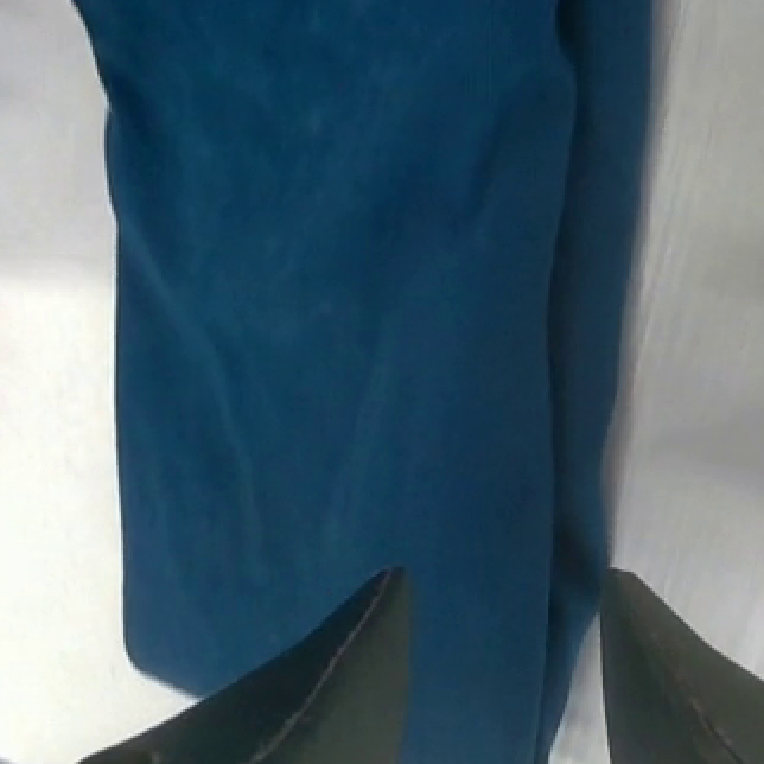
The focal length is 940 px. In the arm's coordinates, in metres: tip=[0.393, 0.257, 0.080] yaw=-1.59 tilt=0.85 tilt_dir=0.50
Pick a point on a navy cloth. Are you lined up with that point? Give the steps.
Navy cloth: at (378, 112)
Spot straight below the gripper: (648, 511)
Gap right in the picture ≈ -0.056 m
Gap up in the picture ≈ 0.085 m
Picture right, in the arm's axes = (cos(yaw), sin(yaw)) = (cos(-1.59), sin(-1.59)) = (-0.019, -1.000)
Picture up, in the arm's axes = (-sin(yaw), cos(yaw)) = (1.000, -0.019)
Move = gap right × picture right + gap up × picture up = -0.056 × (-0.019, -1.000) + 0.085 × (1.000, -0.019) = (0.086, 0.054) m
New position = tip + move = (0.393, 0.257) + (0.086, 0.054) = (0.479, 0.311) m
Distance to move = √(0.086² + 0.054²) = 0.102 m
Lined up (within 0.02 m)? 0.102 ≥ 0.02, so no
